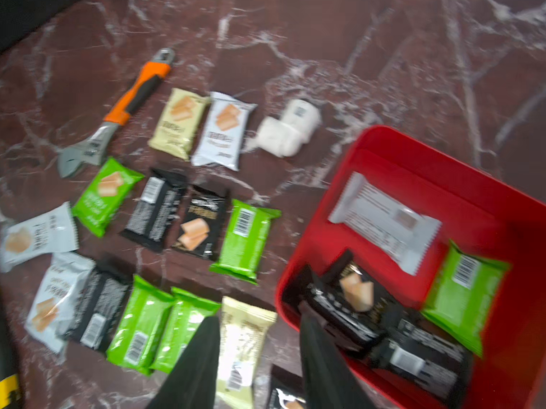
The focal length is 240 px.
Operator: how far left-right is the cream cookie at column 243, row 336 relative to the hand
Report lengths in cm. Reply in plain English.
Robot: The lateral move that lines the hand up with the cream cookie at column 243, row 336 is 1.6 centimetres left.
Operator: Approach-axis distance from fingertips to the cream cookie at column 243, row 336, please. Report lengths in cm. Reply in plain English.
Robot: Moving straight along its axis, the tool tip reaches the level of the cream cookie at column 243, row 336 after 9.0 centimetres.
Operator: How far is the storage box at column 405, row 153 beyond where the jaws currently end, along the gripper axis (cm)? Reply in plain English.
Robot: The approach-axis offset between the TCP and the storage box at column 405, row 153 is 16.5 centimetres.
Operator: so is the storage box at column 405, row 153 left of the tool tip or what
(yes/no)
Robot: No.
